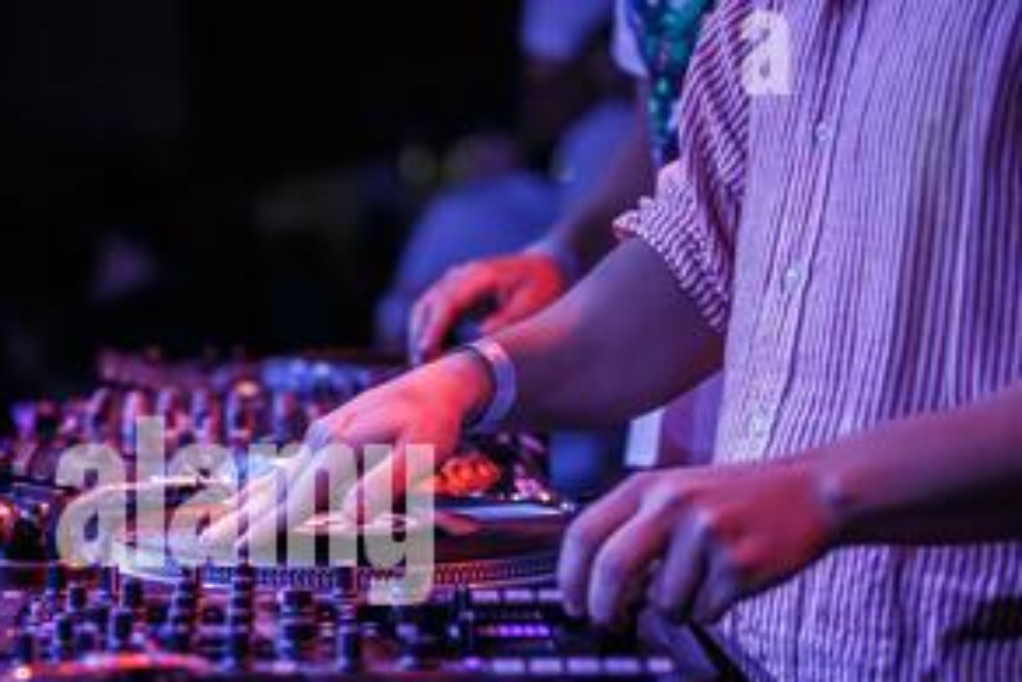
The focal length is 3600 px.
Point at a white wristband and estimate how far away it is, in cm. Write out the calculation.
Pixel: (498, 386)
Edge pixels: (495, 341), (495, 431)
Size in pixels = 431 - 341 = 90 px
Real size ≈ 5.5 cm
Depth = focal length × real size / size in pixels = 3600 × 5.5 / 90 = 220.0 cm
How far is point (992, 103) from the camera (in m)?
1.84
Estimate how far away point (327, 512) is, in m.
2.01
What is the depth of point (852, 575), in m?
1.88
